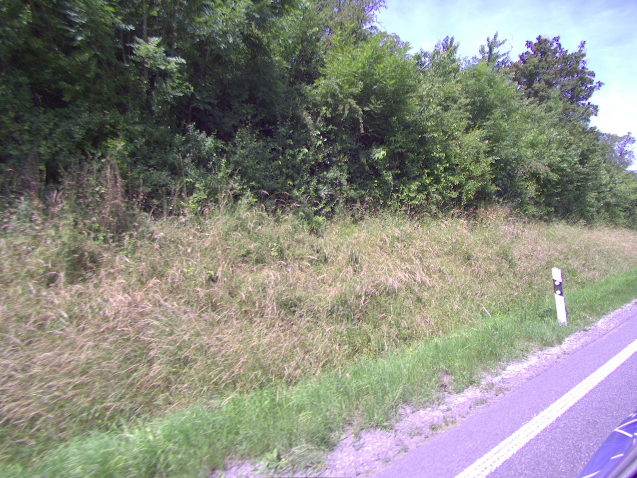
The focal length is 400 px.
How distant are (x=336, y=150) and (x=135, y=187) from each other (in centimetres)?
529

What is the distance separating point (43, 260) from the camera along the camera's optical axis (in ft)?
14.8

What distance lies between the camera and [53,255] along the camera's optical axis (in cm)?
447

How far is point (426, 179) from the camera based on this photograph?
11.5m

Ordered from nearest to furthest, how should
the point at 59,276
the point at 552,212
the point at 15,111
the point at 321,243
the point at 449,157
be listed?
1. the point at 59,276
2. the point at 15,111
3. the point at 321,243
4. the point at 449,157
5. the point at 552,212

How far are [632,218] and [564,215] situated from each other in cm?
2224

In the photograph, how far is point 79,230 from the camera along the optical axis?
18.1 feet

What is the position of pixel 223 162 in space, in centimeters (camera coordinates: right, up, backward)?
(-192, 149, -792)

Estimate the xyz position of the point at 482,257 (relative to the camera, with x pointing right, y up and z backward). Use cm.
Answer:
(403, -44, -984)

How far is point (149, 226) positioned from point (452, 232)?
26.0 ft

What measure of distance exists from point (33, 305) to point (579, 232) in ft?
69.1

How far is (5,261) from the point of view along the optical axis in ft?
14.1

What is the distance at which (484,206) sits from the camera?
1440cm

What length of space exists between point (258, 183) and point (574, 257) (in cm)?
1266

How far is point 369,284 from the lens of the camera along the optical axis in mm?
6288

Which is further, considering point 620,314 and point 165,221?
point 620,314

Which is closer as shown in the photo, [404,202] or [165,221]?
[165,221]

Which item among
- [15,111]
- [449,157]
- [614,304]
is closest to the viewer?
[15,111]

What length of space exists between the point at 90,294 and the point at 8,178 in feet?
7.31

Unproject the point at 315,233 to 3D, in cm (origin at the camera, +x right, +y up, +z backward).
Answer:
(-7, 11, -836)

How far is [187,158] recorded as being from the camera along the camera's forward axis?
7.33 metres

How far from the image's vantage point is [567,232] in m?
17.5

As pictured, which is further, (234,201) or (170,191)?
(234,201)
